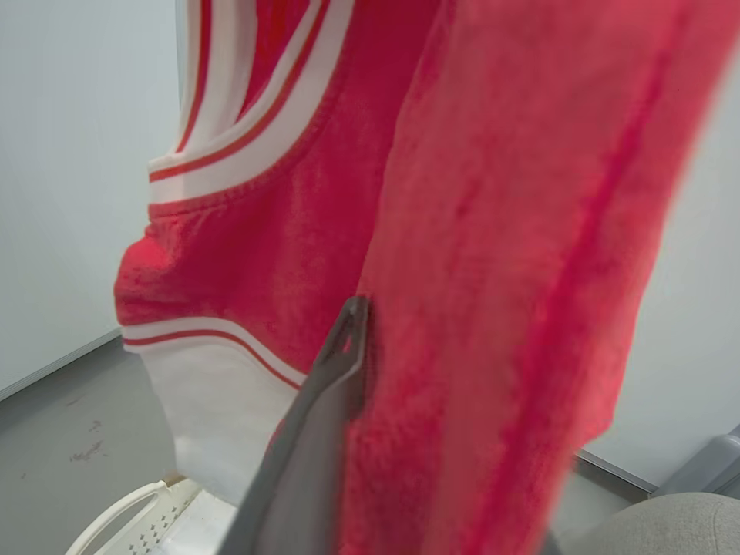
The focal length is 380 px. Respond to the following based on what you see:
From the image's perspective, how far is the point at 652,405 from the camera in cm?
57.2

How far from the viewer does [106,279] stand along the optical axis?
603 millimetres

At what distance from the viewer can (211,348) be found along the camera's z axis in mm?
172

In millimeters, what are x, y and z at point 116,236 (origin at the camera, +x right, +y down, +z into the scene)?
(-396, -64, 584)

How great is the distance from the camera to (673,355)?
531 mm

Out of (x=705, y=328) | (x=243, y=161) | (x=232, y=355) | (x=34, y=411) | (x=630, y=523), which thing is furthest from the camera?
(x=34, y=411)

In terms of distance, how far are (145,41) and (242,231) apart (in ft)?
1.732

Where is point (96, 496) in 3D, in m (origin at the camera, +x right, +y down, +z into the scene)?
(-0.385, 0.308, 0.519)

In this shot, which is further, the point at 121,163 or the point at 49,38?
the point at 121,163

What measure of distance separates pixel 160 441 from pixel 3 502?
20.2 centimetres

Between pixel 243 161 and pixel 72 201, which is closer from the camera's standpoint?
pixel 243 161

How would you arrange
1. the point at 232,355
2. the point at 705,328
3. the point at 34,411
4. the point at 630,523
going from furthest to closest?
1. the point at 34,411
2. the point at 705,328
3. the point at 630,523
4. the point at 232,355

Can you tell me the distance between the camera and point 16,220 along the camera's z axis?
457 mm

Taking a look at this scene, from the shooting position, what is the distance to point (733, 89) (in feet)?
1.277

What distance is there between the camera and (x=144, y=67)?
0.513 metres

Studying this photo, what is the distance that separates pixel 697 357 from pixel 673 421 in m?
0.120

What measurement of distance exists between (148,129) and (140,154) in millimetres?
40

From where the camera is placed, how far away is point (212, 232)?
0.146 meters

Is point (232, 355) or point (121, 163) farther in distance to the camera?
point (121, 163)

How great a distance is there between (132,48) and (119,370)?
54.2 cm

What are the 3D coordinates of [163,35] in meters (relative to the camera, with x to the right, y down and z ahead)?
(-0.288, -0.338, 0.516)

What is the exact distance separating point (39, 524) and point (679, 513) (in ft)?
2.435

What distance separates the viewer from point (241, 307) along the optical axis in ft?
0.535
